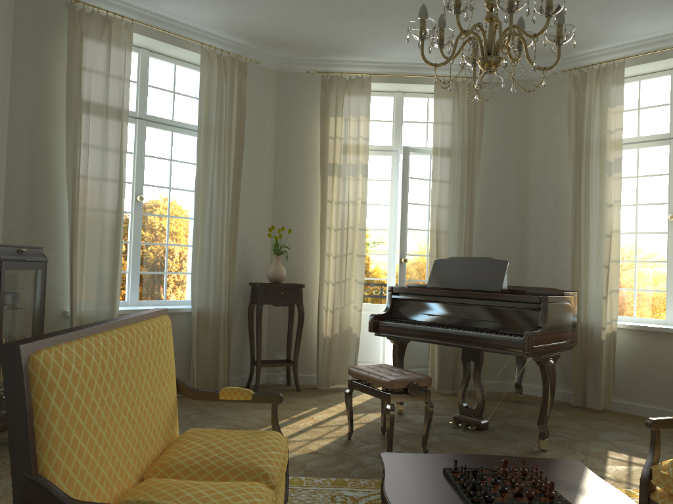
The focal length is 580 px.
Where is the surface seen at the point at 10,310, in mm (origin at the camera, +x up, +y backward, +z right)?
(-376, -3764, -2103)

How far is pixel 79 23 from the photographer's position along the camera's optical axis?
4837 millimetres

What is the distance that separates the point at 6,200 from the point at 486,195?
15.4ft

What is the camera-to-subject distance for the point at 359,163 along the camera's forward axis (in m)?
6.41

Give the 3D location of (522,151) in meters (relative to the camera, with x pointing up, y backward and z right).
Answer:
(1.12, -6.52, 2.08)

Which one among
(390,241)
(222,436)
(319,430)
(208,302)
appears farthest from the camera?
(390,241)

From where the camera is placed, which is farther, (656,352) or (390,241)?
(390,241)

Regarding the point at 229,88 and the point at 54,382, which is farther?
the point at 229,88

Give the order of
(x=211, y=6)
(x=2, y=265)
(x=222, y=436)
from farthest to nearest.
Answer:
(x=211, y=6) → (x=2, y=265) → (x=222, y=436)

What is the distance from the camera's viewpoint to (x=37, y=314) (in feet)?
13.5

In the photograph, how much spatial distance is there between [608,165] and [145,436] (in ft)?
16.7

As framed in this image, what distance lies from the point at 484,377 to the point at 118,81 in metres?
4.76

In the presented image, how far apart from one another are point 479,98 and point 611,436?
3621mm

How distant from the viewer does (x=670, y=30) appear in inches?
211

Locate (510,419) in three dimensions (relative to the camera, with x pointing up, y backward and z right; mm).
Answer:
(-1506, -5227, 1565)

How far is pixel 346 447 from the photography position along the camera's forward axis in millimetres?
4239

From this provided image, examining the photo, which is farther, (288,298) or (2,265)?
(288,298)

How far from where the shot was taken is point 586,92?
5.90 meters

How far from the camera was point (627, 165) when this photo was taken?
6039mm

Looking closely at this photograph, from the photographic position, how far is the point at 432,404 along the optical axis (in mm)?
4135

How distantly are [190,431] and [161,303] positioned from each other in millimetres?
3517

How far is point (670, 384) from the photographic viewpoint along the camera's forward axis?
5.39 m

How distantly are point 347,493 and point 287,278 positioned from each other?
11.1ft
